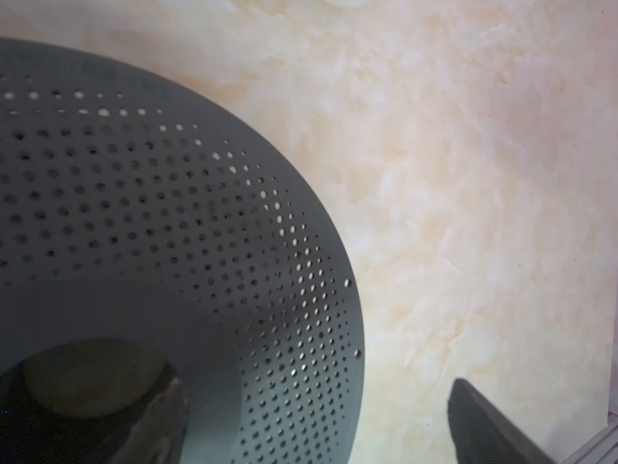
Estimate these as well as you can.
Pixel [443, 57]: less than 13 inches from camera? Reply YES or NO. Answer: YES
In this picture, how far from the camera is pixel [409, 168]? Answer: Estimated at 9.1 inches.
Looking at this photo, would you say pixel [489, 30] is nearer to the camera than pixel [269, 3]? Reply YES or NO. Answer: NO
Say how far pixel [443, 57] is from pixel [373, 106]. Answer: 3.6 inches
